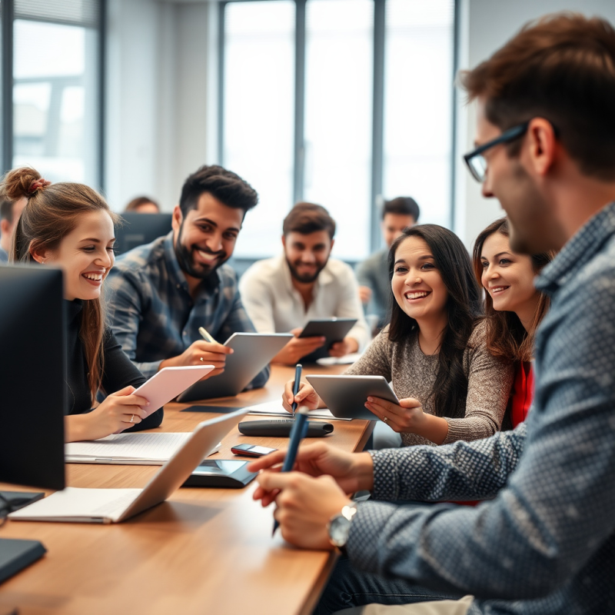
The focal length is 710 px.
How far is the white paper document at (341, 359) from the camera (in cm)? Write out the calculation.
Edge pixels: (316, 363), (360, 357)
True size across the view ≈ 17.9 cm
Apparent size = √((360 - 316)² + (363 - 357)²) = 44 px
Distance from the camera = focal length · true size / apparent size = 710 · 17.9 / 44 = 288.8 cm
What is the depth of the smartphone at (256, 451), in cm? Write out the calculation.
Edge pixels: (231, 447), (271, 452)
True size across the view ≈ 8.2 cm
Apparent size = √((271 - 231)² + (452 - 447)²) = 40 px
Distance from the camera = focal length · true size / apparent size = 710 · 8.2 / 40 = 145.5 cm
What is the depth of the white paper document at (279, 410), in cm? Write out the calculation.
Edge pixels: (248, 412), (352, 418)
True size across the view ≈ 27.4 cm
Apparent size = √((352 - 248)² + (418 - 412)²) = 104 px
Distance from the camera = focal length · true size / apparent size = 710 · 27.4 / 104 = 187.1 cm
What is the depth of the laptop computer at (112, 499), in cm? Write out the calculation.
Edge pixels: (14, 520), (244, 411)
True size across the view ≈ 39.2 cm
Apparent size = √((244 - 14)² + (520 - 411)²) = 255 px
Distance from the camera = focal length · true size / apparent size = 710 · 39.2 / 255 = 109.1 cm
